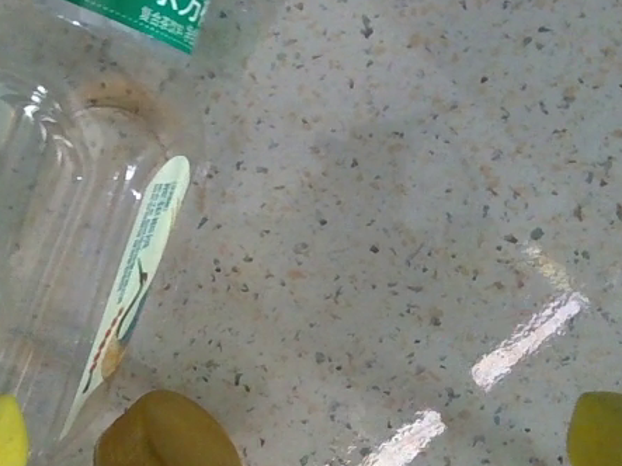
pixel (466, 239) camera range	162 millimeters
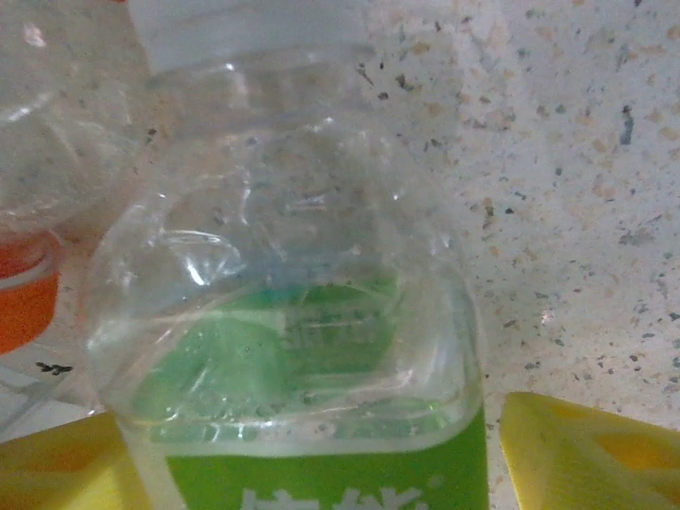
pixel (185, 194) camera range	99 millimeters
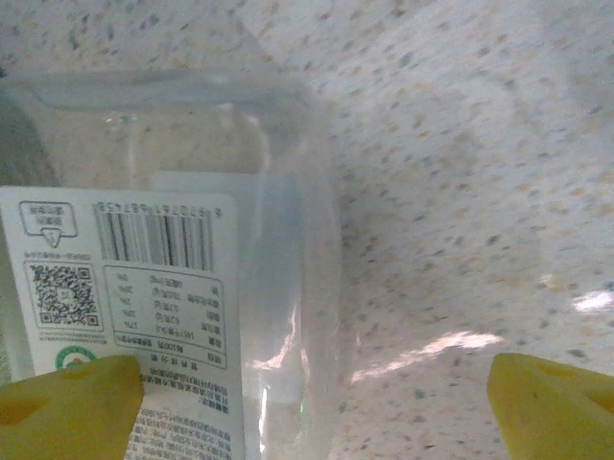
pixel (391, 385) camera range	132 millimeters
